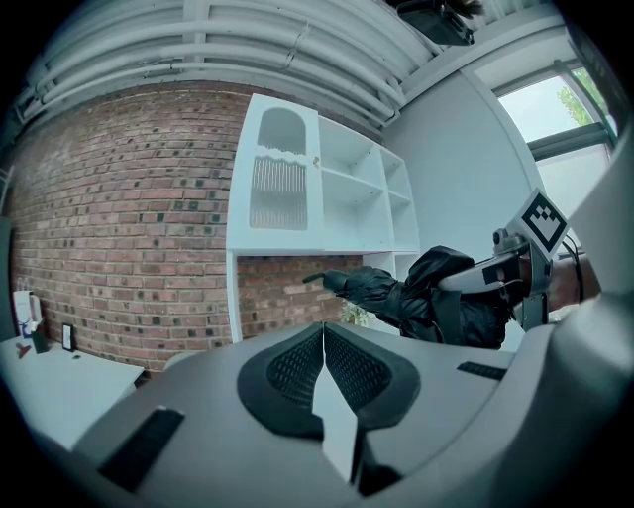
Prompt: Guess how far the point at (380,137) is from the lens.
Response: 140.1 centimetres or so.

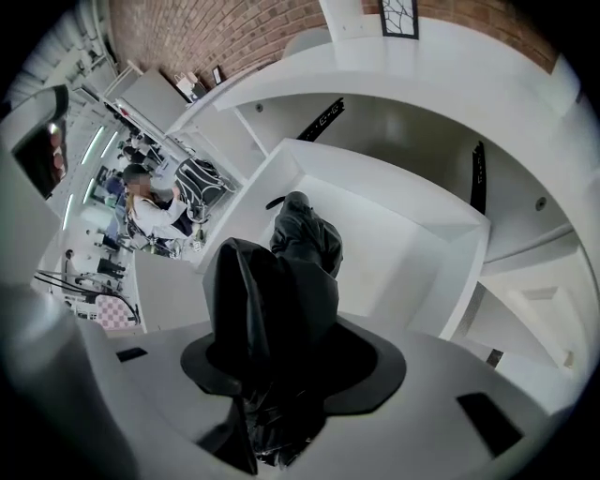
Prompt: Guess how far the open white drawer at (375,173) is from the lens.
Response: 16.9 centimetres or so.

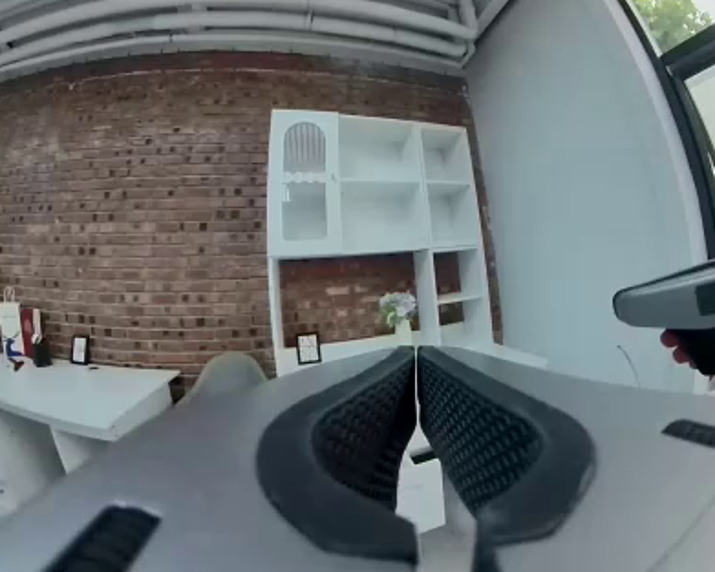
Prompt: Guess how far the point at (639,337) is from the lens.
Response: 84.7 centimetres or so.

